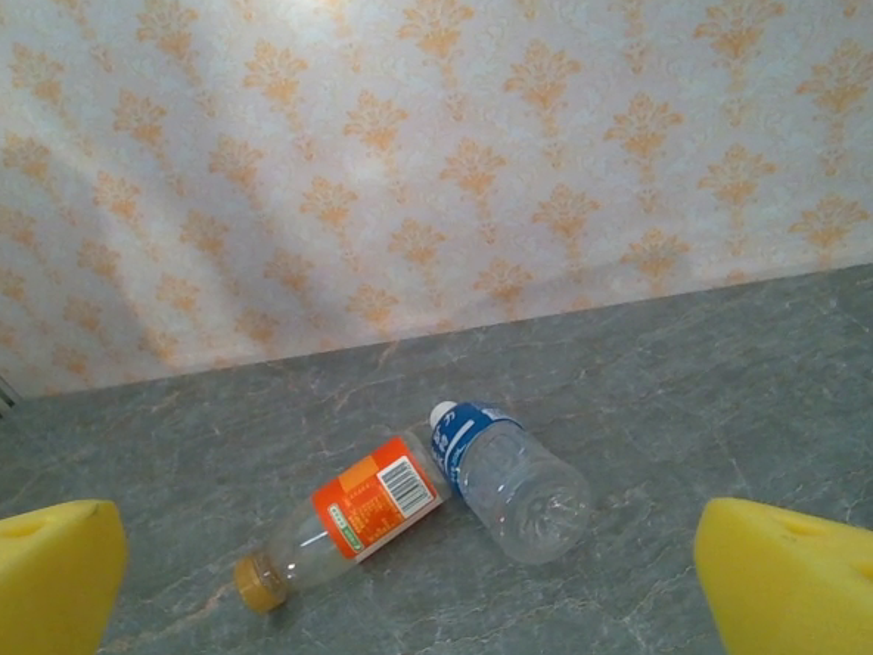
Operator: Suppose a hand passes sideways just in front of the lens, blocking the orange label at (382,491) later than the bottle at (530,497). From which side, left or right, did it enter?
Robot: right
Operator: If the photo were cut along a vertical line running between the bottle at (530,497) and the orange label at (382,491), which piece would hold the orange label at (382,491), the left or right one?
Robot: left
